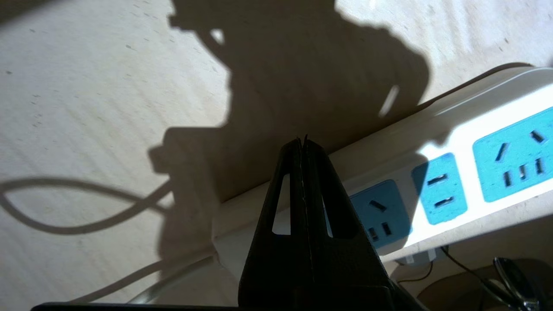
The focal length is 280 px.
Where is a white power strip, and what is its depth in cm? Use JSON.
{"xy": [506, 97], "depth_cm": 11.4}
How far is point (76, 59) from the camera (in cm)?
12.6
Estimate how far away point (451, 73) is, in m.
0.134
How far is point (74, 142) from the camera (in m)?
0.141
